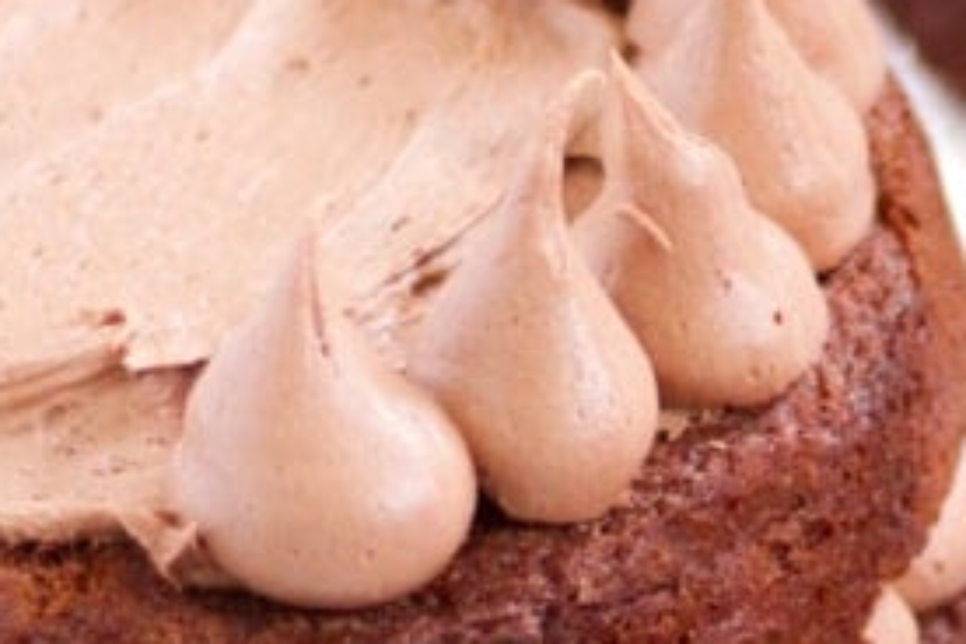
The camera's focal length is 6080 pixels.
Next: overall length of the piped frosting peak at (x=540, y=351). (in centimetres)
close to 4.6 centimetres
